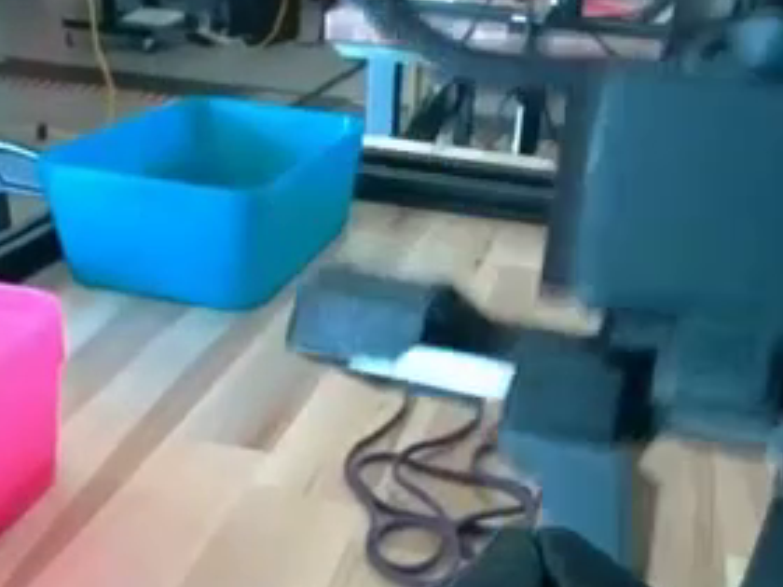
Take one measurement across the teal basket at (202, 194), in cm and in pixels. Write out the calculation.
Real span ≈ 17.7 cm
Edges: (43, 178), (345, 220)
Span in pixels = √((345 − 43)² + (220 − 178)²) = 305 px
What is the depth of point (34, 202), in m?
0.546
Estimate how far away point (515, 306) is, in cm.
51.2
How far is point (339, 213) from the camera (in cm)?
57.3
